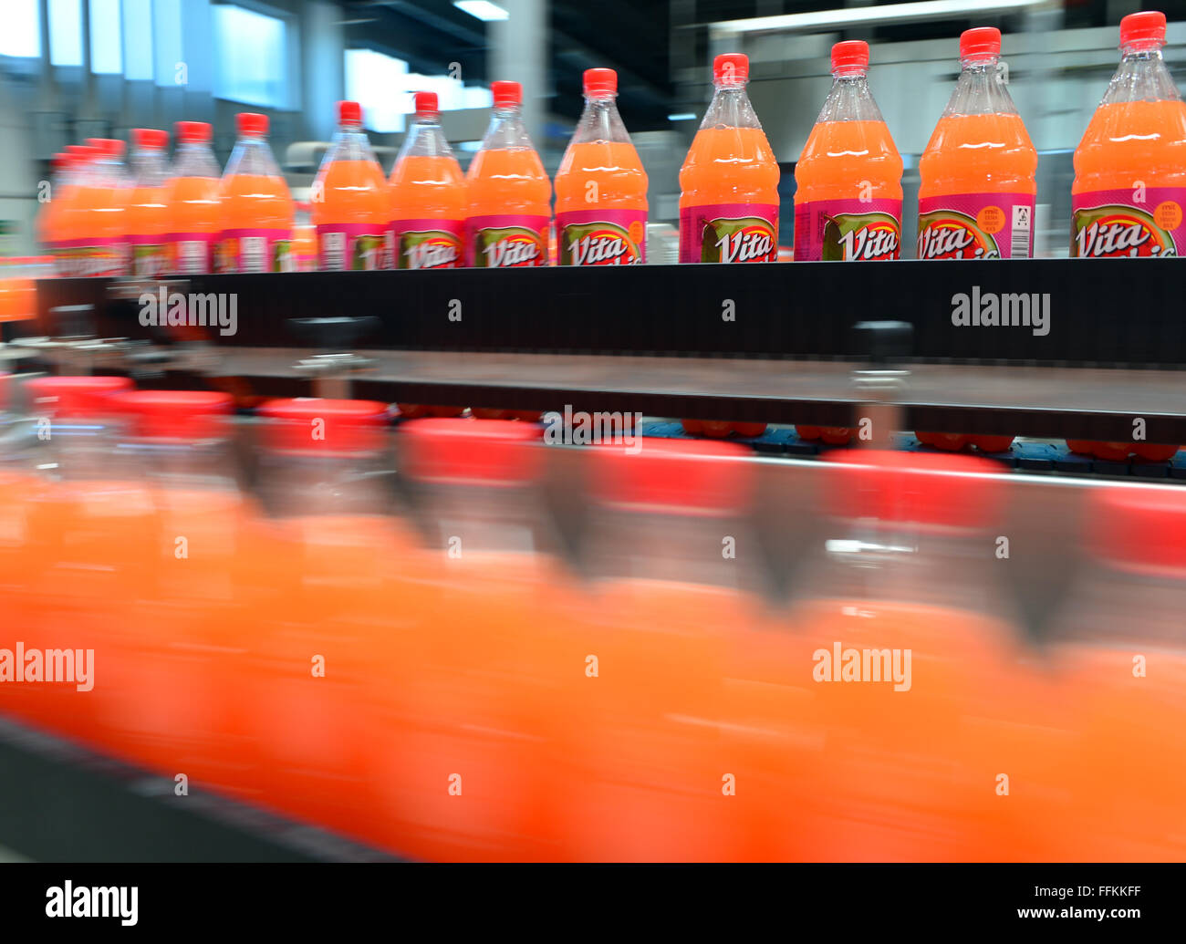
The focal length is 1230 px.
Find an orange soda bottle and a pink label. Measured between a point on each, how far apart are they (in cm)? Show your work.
Orange soda bottle: pixel (976, 182), depth ≈ 92.2 cm
Pink label: pixel (976, 225), depth ≈ 86.0 cm
Gap across the image ≈ 4.8 cm
Depth gap = 92.2 − 86.0 = 6.2 cm
Distance = √(gap across the image² + depth gap²) = √(4.8² + 6.2²) = 7.8 cm
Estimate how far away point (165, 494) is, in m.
1.065
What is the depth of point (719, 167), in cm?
104.8
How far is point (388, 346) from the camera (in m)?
1.046
